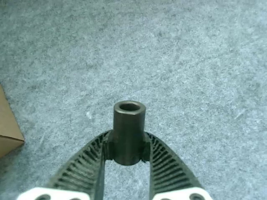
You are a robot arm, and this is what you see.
The sleeve at pixel (129, 120) and the spot at pixel (169, 73) sit about 12cm from each other.
The vector from the spot at pixel (72, 115) to the spot at pixel (194, 139) has a length of 13cm.
The spot at pixel (169, 73) appears at a camera distance of 21cm.
The Euclidean distance from the spot at pixel (238, 155) to the spot at pixel (256, 175) measures 2cm.
The photo places the sleeve at pixel (129, 120) at a depth of 10cm.
